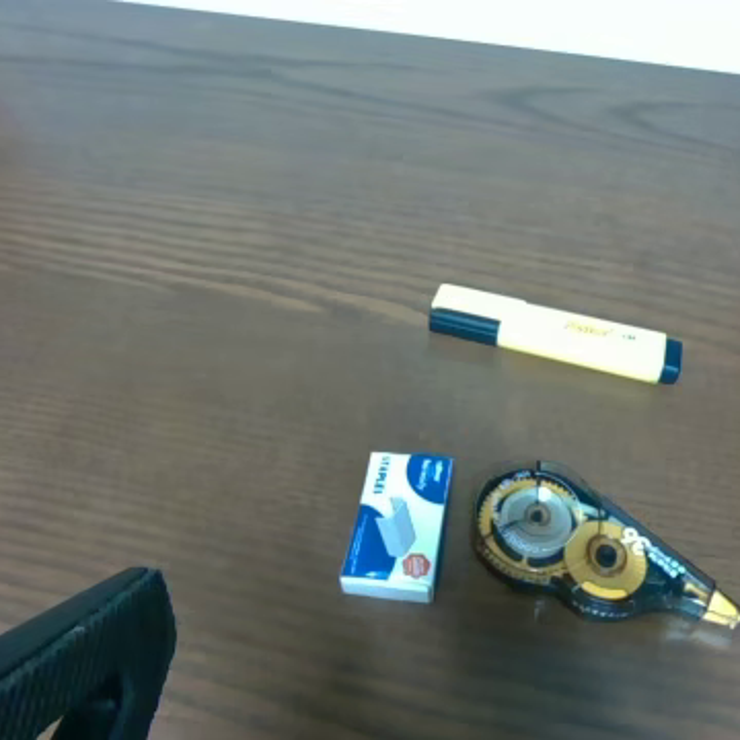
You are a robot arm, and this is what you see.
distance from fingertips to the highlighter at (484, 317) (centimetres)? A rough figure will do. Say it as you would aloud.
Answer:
Twenty-two centimetres
